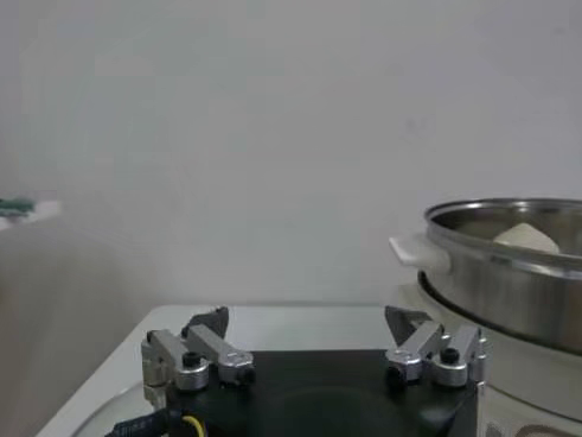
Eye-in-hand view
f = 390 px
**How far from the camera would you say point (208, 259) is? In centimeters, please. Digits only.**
72.0

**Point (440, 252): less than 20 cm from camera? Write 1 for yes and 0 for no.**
0

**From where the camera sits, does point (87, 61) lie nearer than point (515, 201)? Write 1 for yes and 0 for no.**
0

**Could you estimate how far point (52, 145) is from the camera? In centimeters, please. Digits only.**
68.8

